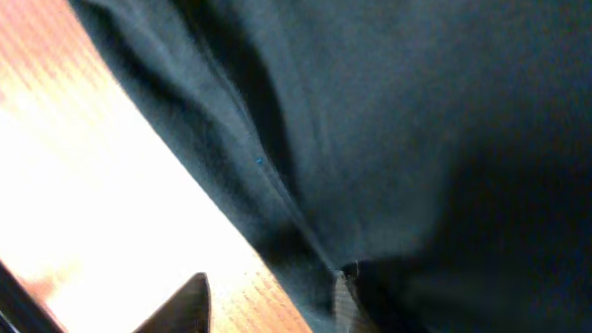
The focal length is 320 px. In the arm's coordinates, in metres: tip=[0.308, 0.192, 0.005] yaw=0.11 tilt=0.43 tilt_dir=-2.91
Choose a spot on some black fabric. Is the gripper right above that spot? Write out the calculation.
Black fabric: pixel (374, 124)
Where the gripper would land: (286, 269)
Error right in the image ≈ 0.020 m
Error up in the image ≈ 0.050 m
Image right, in the arm's axes = (cos(yaw), sin(yaw)) = (cos(0.11), sin(0.11)) = (0.994, 0.110)
Image up, in the arm's axes = (-sin(yaw), cos(yaw)) = (-0.110, 0.994)
Move = error right · image right + error up · image up = 0.020 · (0.994, 0.110) + 0.050 · (-0.110, 0.994) = (0.014, 0.052) m
Goal = tip + move = (0.308, 0.192) + (0.014, 0.052) = (0.322, 0.244) m
Length of the move = √(0.014² + 0.052²) = 0.054 m
Lined up (within 0.02 m)? 0.054 ≥ 0.02, so no
